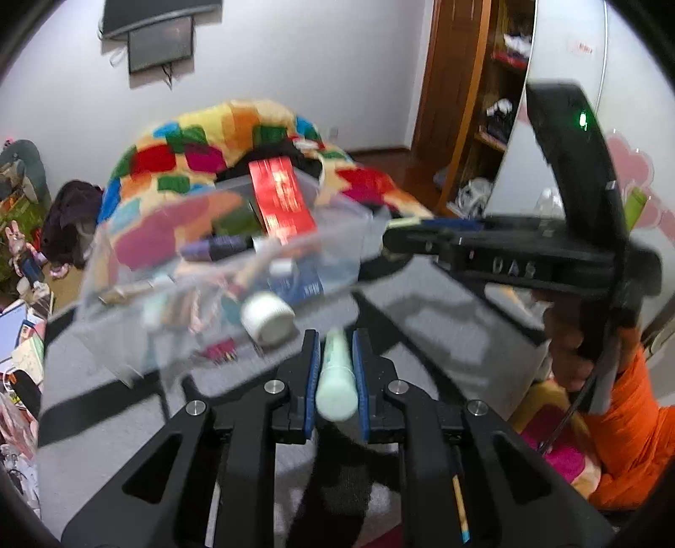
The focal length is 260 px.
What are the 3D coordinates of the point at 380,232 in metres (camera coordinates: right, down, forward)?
(0.056, -0.052, 0.335)

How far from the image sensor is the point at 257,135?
2.586ft

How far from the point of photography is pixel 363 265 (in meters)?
0.286

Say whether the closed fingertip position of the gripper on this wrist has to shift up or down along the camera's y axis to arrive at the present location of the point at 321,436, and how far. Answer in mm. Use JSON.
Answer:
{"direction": "down", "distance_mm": 73}

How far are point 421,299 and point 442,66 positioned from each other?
2.348m

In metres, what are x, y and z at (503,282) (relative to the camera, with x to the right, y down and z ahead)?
(0.070, 0.004, 0.094)

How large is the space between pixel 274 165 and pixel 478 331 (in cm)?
29.8

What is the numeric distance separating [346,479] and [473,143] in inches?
63.76

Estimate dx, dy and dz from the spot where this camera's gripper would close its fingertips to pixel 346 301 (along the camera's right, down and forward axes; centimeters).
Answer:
(0.9, -0.8, 11.3)

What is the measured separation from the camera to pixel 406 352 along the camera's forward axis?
200mm

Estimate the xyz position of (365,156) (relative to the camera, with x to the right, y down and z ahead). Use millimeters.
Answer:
(257, -1082, 2241)

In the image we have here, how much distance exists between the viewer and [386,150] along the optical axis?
7.651ft

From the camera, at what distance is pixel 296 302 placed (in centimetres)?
23.0

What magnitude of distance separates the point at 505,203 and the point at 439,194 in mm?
711

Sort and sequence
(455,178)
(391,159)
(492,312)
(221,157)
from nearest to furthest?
(492,312)
(221,157)
(455,178)
(391,159)

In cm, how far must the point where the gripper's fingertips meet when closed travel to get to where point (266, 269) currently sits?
8.5

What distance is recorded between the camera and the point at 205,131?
69.4 cm

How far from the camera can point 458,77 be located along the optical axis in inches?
58.89

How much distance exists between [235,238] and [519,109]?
1347 millimetres

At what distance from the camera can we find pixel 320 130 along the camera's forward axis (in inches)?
72.42

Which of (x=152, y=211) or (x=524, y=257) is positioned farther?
(x=152, y=211)

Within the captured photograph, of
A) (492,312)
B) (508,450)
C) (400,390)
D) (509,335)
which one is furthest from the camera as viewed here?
(492,312)

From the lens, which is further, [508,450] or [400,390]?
[400,390]

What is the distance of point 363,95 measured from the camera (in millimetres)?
1776

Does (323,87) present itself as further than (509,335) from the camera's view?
Yes

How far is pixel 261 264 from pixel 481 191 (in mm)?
1610

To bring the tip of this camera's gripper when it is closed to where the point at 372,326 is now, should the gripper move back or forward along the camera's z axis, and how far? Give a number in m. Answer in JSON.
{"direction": "forward", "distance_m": 0.089}
